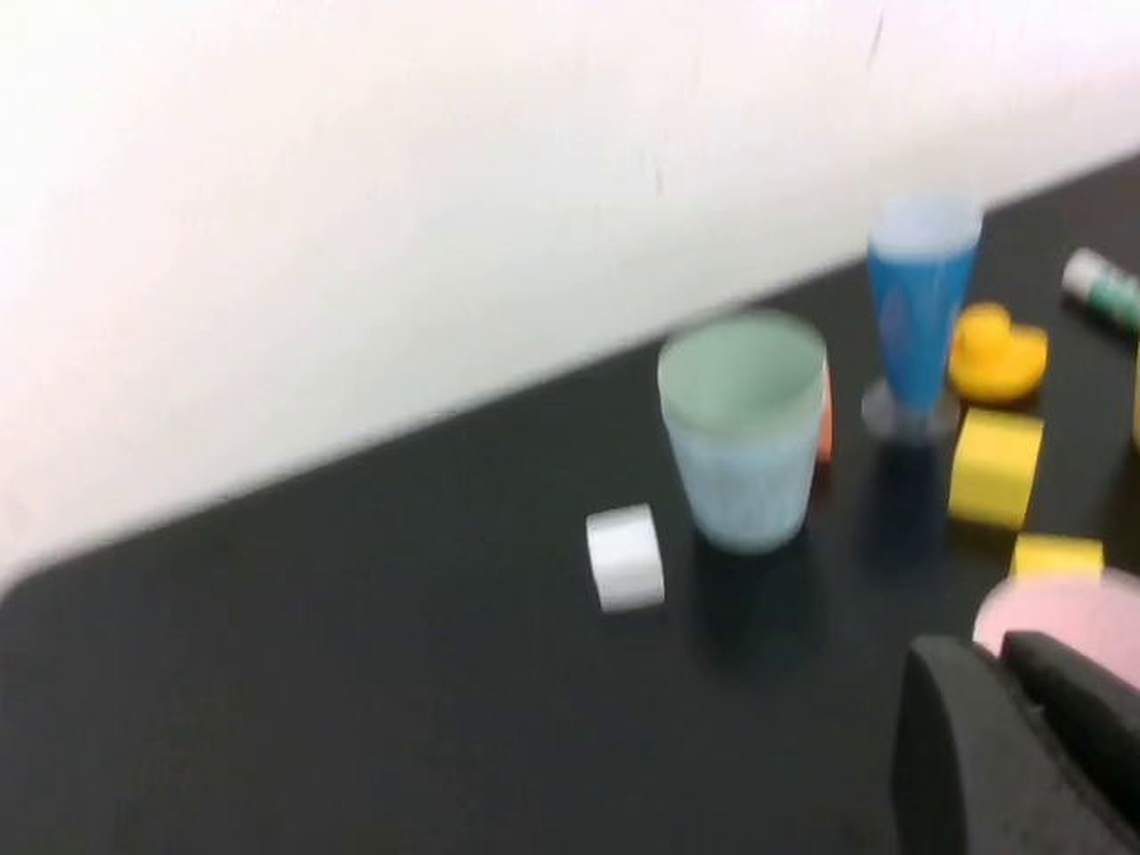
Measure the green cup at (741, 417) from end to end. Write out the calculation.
Real size: about 12.3 cm
Opposite edges: (741, 314), (741, 553)
Size in pixels = 553 - 314 = 239 px
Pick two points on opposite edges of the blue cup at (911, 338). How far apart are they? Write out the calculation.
Real size: about 13.6 cm
Opposite edges: (898, 437), (930, 195)
Size in pixels = sqrt((930 - 898)^2 + (437 - 195)^2) = 244 px
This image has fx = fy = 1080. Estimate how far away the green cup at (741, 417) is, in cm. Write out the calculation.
Depth = focal length * real size / size in pixels = 1080 * 12.3 / 239 = 55.6 cm
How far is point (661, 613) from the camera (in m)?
0.538
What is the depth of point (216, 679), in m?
0.552
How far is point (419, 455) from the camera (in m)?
0.664
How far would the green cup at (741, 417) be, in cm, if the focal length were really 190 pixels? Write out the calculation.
Depth = focal length * real size / size in pixels = 190 * 12.3 / 239 = 9.8 cm
